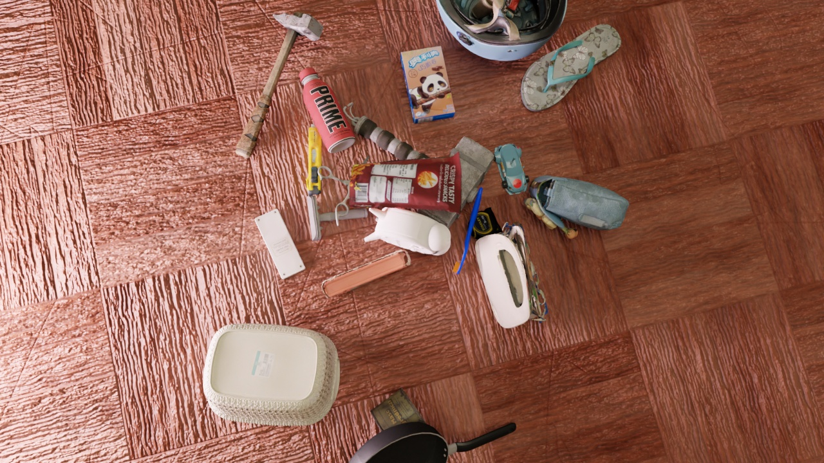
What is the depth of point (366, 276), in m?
1.136
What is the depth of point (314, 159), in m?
1.202
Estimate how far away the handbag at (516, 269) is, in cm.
110.5
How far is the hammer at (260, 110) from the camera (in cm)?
120.3
